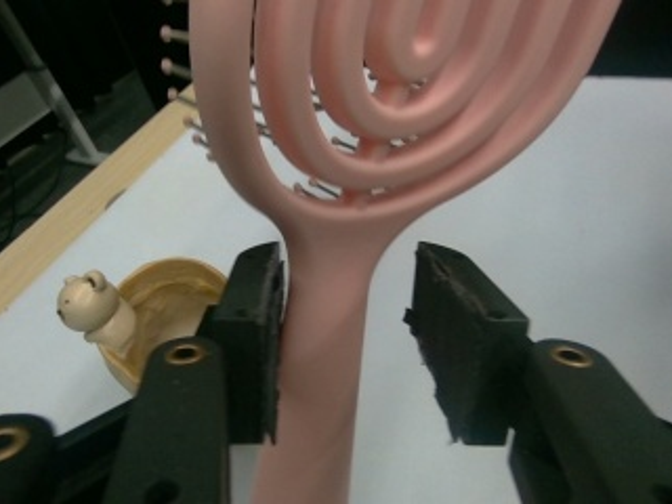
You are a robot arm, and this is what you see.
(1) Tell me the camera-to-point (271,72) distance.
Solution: 6.6 centimeters
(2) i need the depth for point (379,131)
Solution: 7.7 centimeters
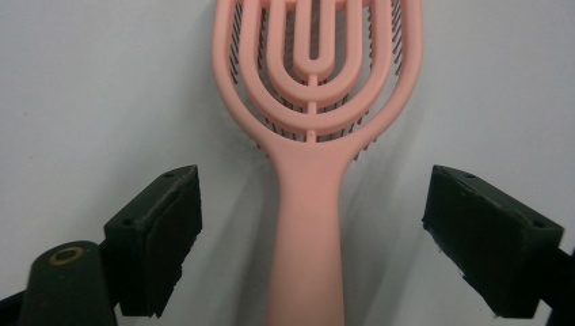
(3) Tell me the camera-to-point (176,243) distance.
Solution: 7.6 centimeters
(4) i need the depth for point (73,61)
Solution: 14.3 centimeters
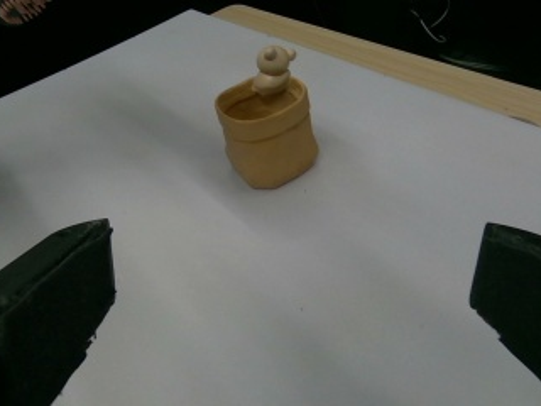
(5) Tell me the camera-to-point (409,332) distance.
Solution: 23.9 centimeters
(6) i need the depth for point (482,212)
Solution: 29.6 centimeters
